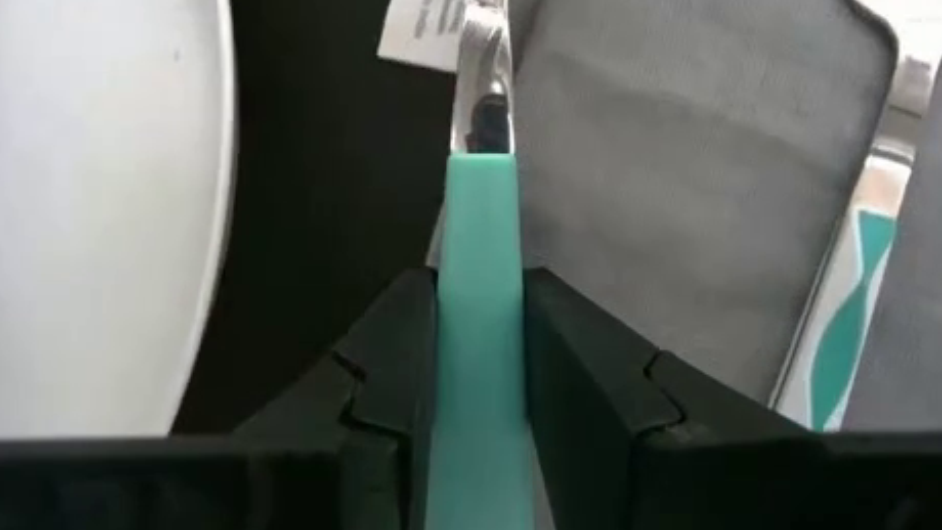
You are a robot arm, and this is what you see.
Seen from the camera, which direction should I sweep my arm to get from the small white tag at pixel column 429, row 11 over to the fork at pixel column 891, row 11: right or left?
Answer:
right
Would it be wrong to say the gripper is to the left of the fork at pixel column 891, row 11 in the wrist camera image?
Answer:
no
